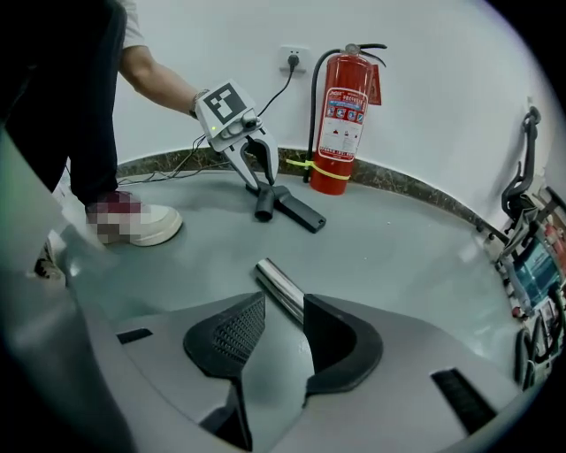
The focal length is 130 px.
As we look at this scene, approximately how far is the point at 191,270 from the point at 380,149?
0.696 m

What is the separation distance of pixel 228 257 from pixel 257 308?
0.149 m

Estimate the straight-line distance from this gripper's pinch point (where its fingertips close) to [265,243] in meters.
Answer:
0.151

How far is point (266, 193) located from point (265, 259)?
0.160 metres

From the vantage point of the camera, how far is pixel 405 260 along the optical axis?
0.805 ft

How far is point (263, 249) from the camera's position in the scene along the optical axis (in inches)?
9.58

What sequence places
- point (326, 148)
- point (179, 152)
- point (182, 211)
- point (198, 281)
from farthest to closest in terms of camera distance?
1. point (179, 152)
2. point (326, 148)
3. point (182, 211)
4. point (198, 281)

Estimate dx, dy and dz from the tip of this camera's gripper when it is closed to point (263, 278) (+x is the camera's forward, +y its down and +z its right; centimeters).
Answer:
(7.8, 1.9, -2.2)

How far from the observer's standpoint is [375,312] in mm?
66

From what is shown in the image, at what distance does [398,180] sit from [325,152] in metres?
0.417

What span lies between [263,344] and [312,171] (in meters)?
0.462

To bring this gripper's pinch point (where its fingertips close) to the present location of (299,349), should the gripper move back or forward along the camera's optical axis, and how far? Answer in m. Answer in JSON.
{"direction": "forward", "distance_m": 0.027}

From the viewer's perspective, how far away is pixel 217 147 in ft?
0.677

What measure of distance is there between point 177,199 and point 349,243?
19.19 inches

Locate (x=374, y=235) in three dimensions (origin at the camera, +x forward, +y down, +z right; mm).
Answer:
(296, 19, 225)

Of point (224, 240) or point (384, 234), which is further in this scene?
point (384, 234)

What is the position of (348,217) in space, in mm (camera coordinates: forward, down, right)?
(339, -30, 175)

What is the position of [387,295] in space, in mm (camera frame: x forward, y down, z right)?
(187, 120, 185)

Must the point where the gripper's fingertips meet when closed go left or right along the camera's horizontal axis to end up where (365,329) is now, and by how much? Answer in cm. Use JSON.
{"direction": "right", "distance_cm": 5.0}

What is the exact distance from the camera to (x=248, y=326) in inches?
3.08

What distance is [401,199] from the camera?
1.574 feet

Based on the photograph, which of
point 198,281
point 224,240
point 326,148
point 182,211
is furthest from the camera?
point 326,148

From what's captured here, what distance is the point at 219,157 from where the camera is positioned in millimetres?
467

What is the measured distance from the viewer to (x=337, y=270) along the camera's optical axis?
0.732 feet

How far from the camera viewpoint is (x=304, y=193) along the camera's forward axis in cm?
41.1

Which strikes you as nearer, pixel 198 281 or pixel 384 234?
pixel 198 281

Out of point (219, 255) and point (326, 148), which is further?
point (326, 148)
